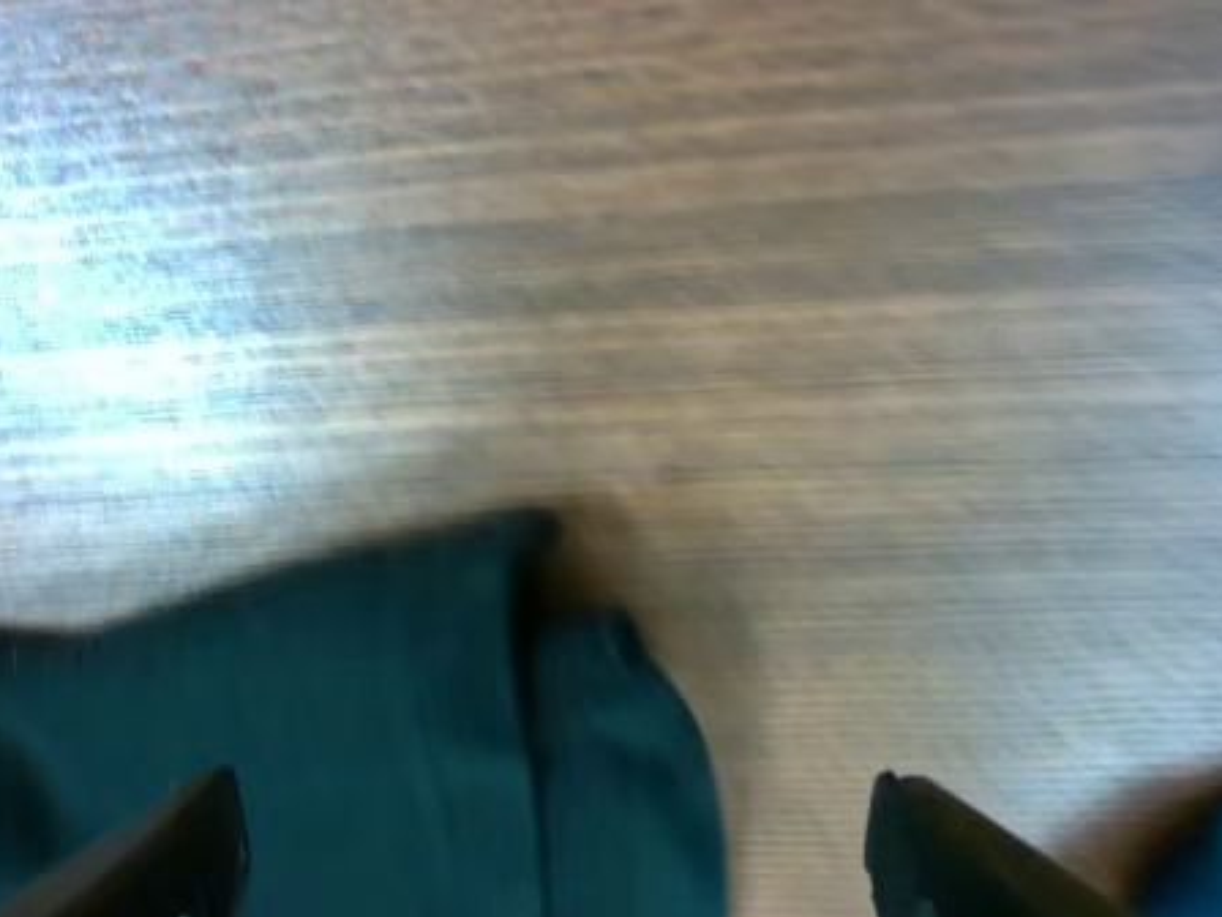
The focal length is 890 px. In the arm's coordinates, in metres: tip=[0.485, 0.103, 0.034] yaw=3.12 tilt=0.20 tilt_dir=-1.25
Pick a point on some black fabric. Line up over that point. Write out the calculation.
Black fabric: at (459, 740)
Spot straight below the gripper: (594, 657)
Gap right in the image: about -0.022 m
Gap up in the image: about -0.015 m
Image right, in the arm's axes = (cos(yaw), sin(yaw)) = (cos(3.12), sin(3.12)) = (-1.000, 0.022)
Image up, in the arm's axes = (-sin(yaw), cos(yaw)) = (-0.022, -1.000)
Move = gap right * image right + gap up * image up = -0.022 * (-1.000, 0.022) + (-0.015) * (-0.022, -1.000) = (0.022, 0.015) m
New position = tip + move = (0.485, 0.103) + (0.022, 0.015) = (0.507, 0.118) m
Distance to move = sqrt(0.022^2 + 0.015^2) = 0.027 m
Lined up before moving (within 0.02 m)? 0.027 >= 0.02, so no
